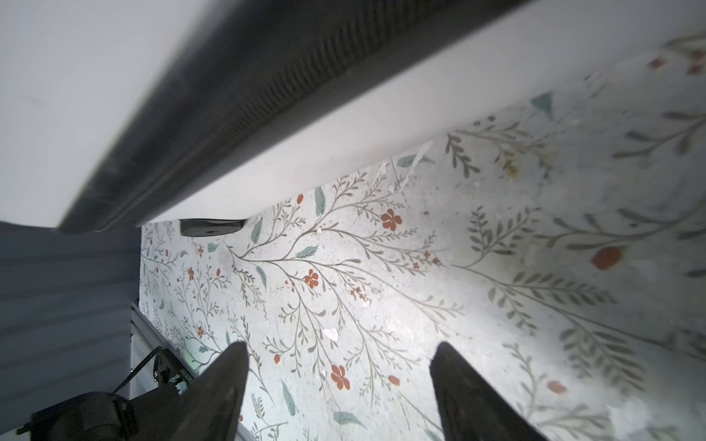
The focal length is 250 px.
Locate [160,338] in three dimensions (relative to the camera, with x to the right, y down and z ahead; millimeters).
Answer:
(-320, 207, 442)

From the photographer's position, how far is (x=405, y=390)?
0.161 meters

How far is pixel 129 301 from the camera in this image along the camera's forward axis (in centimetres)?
55.3

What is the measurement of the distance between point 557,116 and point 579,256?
0.202ft

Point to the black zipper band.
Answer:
(229, 107)

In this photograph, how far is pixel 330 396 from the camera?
0.654ft

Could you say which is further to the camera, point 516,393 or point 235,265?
point 235,265

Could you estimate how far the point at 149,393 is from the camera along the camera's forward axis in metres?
0.333

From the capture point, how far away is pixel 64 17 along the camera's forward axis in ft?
0.148

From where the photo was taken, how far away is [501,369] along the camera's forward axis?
12.9cm

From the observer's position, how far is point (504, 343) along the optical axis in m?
0.128

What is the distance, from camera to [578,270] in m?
0.112

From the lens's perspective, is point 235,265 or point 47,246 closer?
point 235,265

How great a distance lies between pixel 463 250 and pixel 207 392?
5.19 inches

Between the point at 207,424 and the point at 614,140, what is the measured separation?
0.175 metres

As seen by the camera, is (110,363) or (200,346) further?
(110,363)

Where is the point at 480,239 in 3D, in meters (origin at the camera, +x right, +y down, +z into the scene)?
(0.077, 0.012, 0.135)

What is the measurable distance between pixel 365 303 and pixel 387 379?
4.8 centimetres
